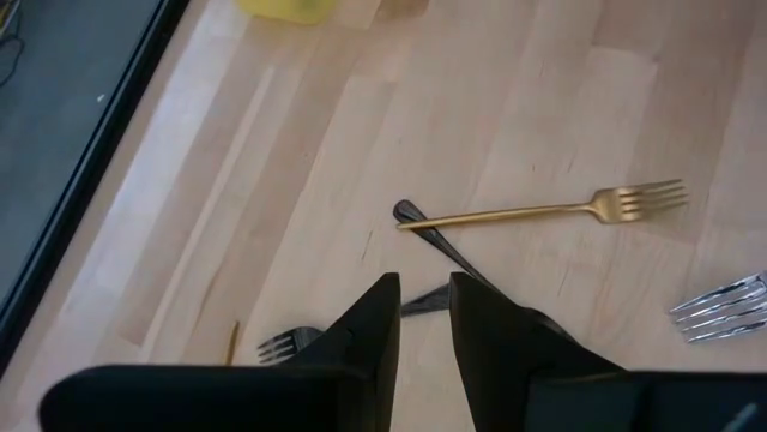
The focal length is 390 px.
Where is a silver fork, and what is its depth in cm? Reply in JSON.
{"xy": [723, 313], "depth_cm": 21.6}
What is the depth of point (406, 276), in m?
0.290
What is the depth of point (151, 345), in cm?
34.1
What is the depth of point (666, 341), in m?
0.233
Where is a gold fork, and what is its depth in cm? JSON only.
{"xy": [618, 204], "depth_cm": 25.7}
